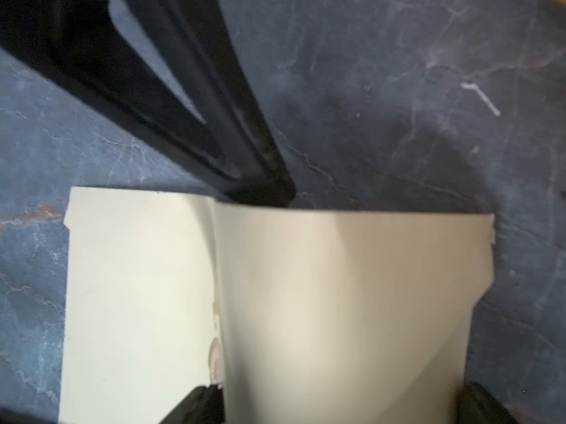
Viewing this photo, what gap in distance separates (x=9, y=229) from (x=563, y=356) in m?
0.243

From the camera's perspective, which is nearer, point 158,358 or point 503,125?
point 503,125

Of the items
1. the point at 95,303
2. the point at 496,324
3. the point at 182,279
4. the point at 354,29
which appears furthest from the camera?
the point at 95,303

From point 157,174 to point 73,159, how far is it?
0.163 feet

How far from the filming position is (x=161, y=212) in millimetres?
141

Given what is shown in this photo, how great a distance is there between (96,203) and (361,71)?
0.127 m

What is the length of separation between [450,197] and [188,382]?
120mm

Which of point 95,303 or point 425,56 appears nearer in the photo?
point 425,56

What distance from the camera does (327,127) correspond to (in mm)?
110

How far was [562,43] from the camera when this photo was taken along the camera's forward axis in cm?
7.8

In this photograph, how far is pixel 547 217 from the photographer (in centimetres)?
7.8

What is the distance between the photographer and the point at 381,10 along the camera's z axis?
0.335 ft

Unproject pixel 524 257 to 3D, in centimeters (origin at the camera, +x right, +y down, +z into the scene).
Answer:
(7.1, 1.2, 8.1)

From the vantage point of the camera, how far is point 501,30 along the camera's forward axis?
8.5 cm

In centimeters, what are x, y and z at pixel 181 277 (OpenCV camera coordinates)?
(-3.9, 2.5, 13.6)

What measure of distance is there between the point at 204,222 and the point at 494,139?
10.7cm

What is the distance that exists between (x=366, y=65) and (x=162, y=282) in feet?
0.368

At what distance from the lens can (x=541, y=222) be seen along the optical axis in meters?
0.079

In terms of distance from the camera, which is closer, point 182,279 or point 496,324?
point 496,324

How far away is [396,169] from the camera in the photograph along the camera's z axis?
0.323 feet

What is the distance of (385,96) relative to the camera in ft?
0.331

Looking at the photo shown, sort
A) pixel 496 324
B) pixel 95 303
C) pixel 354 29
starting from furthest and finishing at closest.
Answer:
1. pixel 95 303
2. pixel 354 29
3. pixel 496 324

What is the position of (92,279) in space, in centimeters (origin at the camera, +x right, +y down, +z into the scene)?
(-8.3, 2.8, 15.8)
